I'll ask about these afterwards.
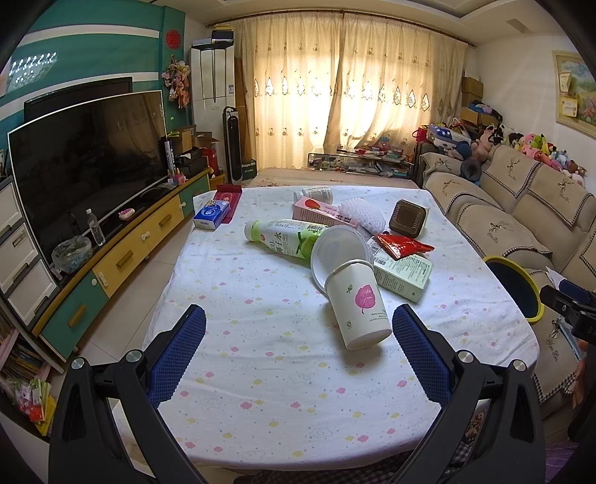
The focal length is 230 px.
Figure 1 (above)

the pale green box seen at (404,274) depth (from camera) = 30.4 cm
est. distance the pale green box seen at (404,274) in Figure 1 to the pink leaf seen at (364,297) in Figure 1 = 11.3 cm
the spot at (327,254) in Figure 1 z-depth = 32.6 cm
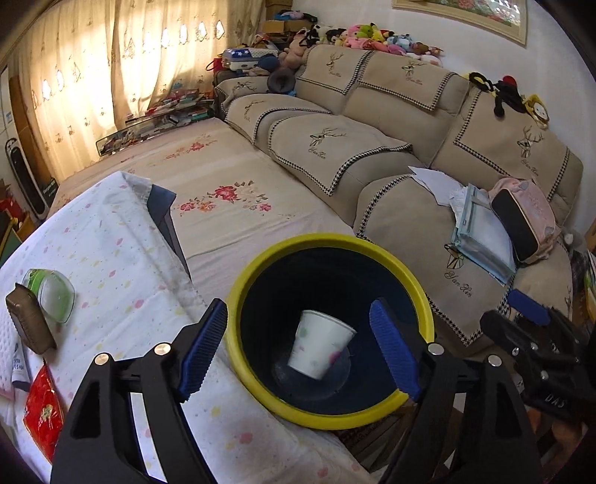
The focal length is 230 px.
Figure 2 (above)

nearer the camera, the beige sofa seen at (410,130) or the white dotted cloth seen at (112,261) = the white dotted cloth
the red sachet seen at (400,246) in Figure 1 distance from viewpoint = 34.6 cm
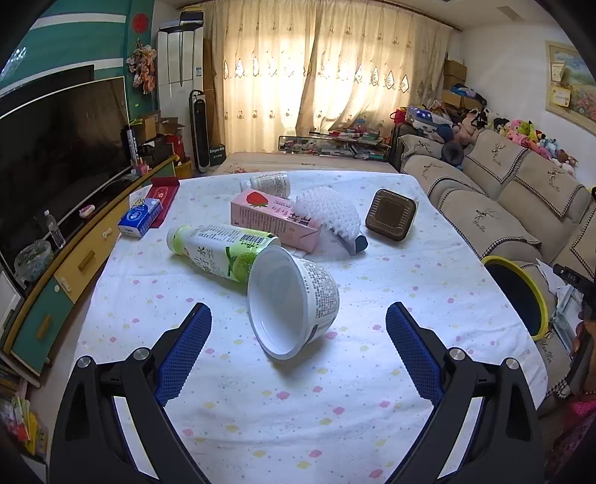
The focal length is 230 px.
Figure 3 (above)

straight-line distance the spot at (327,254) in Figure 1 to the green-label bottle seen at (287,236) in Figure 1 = 7.3 cm
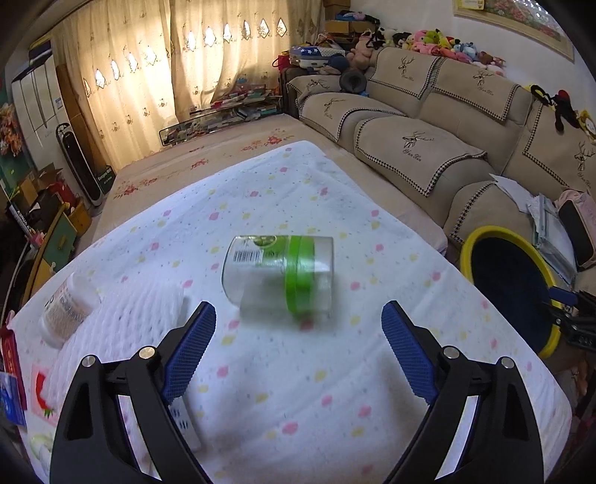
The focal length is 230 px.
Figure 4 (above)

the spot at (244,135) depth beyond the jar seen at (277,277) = 160.1 cm
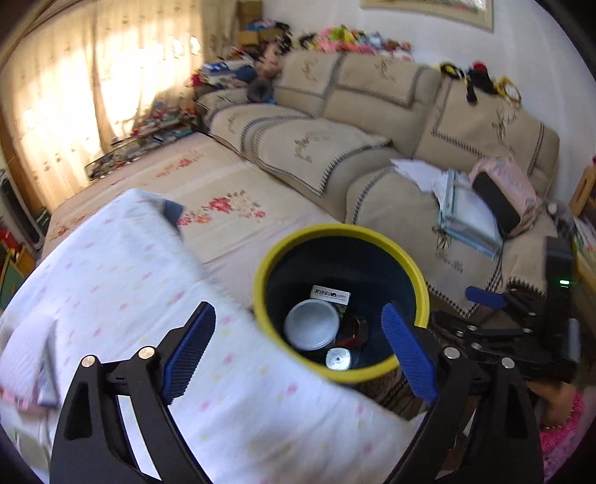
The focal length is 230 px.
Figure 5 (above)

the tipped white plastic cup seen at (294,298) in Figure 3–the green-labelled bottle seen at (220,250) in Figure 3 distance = 9.7 cm
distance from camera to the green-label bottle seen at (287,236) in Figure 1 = 35.9 cm
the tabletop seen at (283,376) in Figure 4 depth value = 13.4 cm
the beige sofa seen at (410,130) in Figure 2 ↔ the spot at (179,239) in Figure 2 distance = 130.8 cm
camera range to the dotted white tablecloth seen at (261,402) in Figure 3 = 15.6 cm
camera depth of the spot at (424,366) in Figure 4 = 6.5 cm
